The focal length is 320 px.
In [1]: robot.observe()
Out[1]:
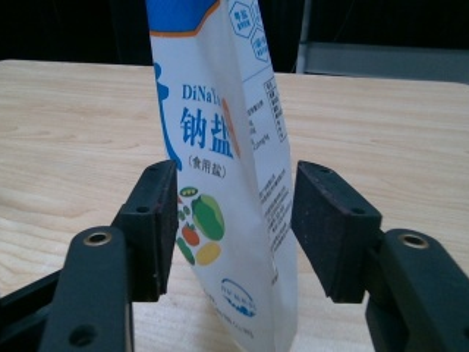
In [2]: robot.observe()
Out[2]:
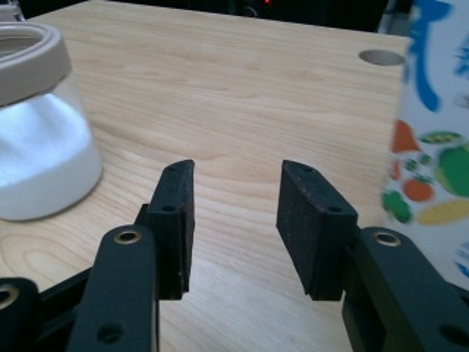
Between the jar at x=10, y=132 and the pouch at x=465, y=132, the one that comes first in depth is the pouch.
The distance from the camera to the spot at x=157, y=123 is 26.6cm.
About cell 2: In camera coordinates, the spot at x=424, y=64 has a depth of 11.4cm.
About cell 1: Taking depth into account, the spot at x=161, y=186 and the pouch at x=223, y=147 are 3.0cm apart.
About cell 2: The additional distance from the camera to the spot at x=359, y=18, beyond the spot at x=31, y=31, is 130.9cm.
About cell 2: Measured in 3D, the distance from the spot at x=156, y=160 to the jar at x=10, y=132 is 9.6cm.
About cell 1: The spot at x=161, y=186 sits 8.3cm from the camera.
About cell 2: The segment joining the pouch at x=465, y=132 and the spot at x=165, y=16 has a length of 50.2cm.
